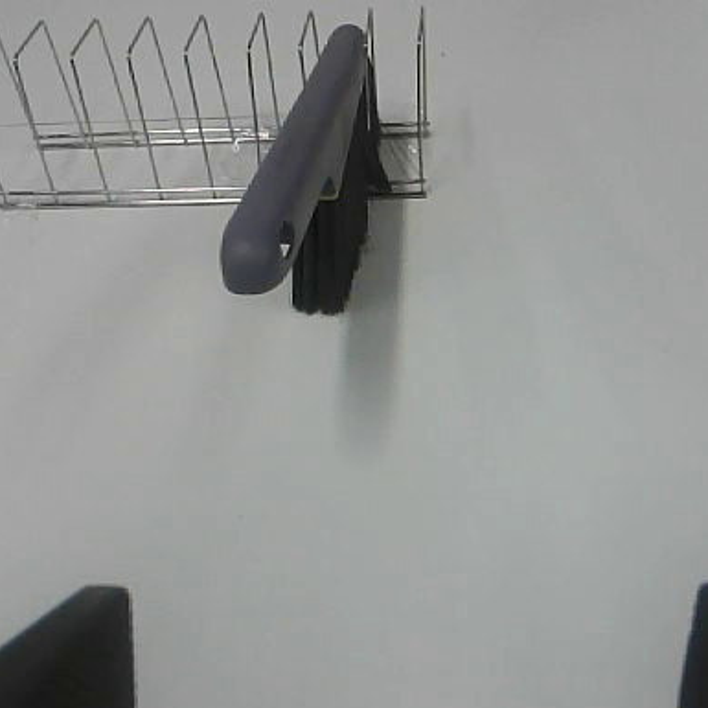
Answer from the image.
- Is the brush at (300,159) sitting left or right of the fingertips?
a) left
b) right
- a)
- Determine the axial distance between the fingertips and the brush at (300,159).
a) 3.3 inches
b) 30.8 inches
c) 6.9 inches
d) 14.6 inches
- d)
